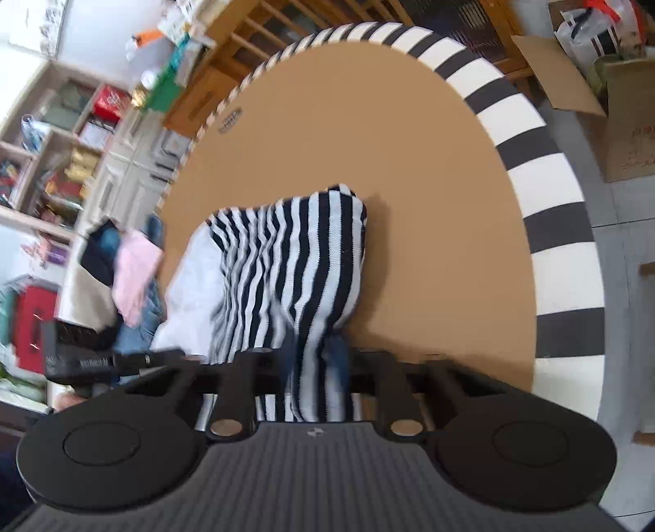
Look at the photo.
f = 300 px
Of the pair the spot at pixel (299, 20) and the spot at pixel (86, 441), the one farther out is the spot at pixel (299, 20).
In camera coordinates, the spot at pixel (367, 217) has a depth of 18 cm.
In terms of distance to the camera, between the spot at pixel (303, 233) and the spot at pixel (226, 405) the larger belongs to the spot at pixel (303, 233).
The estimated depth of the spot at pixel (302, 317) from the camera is 15 cm.
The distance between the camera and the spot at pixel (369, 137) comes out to 20 cm.
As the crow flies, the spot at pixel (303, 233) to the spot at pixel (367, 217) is 4 cm.
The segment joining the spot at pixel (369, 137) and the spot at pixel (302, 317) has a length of 13 cm.
